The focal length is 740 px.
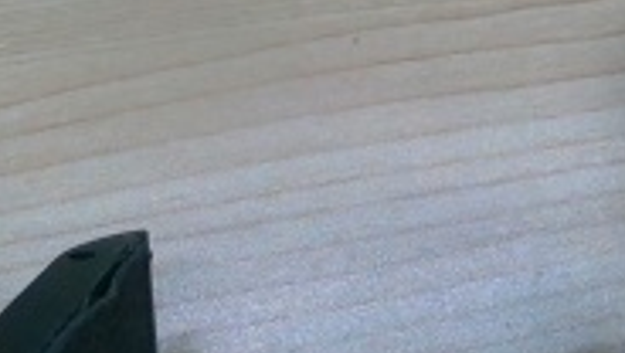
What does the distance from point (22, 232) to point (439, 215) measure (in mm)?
67

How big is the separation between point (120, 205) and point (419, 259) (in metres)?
0.049

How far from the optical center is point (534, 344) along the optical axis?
10.7cm

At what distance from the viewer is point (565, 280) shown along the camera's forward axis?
0.370 ft

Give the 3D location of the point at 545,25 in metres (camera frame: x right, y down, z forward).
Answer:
(0.045, -0.029, 0.143)

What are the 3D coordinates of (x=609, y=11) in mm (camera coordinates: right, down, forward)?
(58, -32, 145)

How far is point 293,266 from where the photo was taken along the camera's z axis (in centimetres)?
11.5

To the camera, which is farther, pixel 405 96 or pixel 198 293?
pixel 405 96

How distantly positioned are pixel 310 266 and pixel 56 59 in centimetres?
6.4

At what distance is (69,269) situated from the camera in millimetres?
81

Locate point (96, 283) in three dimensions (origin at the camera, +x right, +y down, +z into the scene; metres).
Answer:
(-0.023, 0.011, 0.077)

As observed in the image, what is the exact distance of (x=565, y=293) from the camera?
11.1 centimetres

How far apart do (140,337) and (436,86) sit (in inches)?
2.91

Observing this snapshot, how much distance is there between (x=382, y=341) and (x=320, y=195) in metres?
0.027

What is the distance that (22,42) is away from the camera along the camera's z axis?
0.142 metres

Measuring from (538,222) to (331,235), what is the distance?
0.034m

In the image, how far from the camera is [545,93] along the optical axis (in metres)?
0.134

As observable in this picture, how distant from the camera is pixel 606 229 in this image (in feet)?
0.386

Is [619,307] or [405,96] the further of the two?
[405,96]

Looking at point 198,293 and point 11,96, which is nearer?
point 198,293

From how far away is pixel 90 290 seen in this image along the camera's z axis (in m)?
0.076
